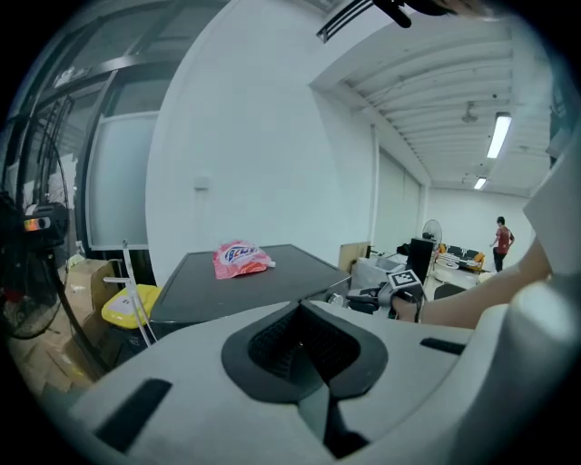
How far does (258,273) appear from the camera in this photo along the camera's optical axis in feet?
1.509

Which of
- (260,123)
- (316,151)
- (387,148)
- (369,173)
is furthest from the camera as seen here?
(387,148)

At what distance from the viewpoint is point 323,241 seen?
137.8 cm

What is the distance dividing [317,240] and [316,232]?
0.247 ft

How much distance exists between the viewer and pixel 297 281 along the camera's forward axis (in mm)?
415

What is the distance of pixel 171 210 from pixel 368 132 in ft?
7.620

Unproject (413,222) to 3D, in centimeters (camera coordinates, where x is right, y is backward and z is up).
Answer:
(345.8, -327.1, 32.3)

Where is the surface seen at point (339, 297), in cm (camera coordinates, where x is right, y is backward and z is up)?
(13.9, -39.8, -20.3)

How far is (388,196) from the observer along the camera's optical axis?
7.203 ft

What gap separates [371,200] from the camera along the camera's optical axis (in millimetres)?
1706

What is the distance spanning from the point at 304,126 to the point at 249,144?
54.9 centimetres

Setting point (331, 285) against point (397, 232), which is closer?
point (331, 285)

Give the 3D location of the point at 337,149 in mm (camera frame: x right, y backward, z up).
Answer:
(441, -1270, 875)

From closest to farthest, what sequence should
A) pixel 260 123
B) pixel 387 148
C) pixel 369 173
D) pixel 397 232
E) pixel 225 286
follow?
pixel 225 286
pixel 260 123
pixel 369 173
pixel 387 148
pixel 397 232

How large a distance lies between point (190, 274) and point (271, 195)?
31.18 inches

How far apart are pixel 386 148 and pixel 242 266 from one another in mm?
2842

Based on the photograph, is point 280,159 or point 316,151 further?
point 316,151

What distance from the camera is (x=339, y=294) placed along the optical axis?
0.409 metres

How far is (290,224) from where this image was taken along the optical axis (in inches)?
45.49

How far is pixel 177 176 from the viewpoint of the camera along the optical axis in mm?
684

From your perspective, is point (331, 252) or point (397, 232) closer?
point (331, 252)

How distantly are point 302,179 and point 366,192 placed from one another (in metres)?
0.987

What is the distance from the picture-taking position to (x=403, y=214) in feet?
8.994
